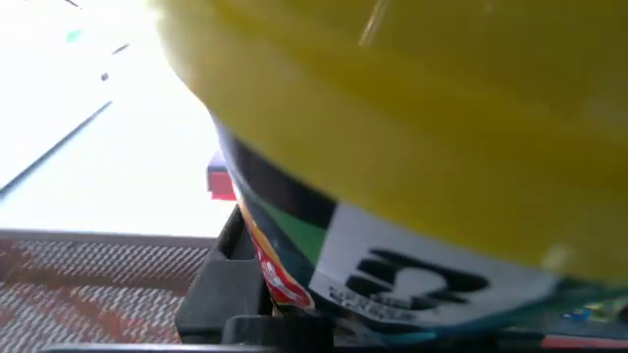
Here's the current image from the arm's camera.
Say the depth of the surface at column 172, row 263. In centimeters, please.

43.0 cm

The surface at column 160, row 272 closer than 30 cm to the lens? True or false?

false

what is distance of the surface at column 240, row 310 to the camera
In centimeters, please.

7.1 cm

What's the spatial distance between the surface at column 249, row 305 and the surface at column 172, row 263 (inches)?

16.0 in

